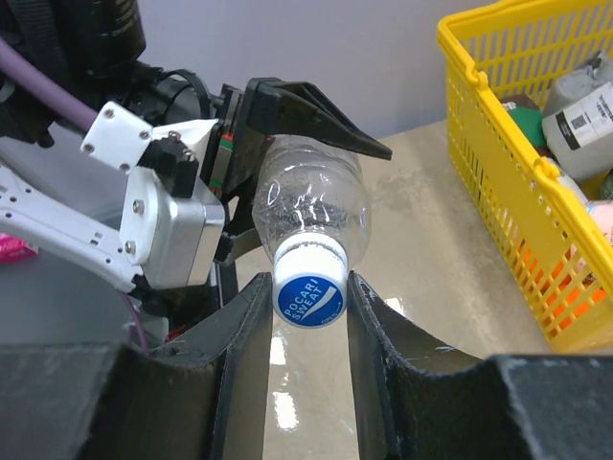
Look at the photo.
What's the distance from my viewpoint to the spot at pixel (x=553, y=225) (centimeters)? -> 37.3 centimeters, roughly.
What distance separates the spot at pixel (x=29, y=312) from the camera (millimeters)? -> I'd say 664 millimeters.
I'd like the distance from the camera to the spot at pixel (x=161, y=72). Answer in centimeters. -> Roughly 22.2 centimeters from the viewpoint.
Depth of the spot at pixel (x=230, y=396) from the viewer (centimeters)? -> I'd say 6.9 centimeters.
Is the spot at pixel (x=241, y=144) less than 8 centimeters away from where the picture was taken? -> no
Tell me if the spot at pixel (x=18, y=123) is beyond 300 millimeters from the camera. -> no
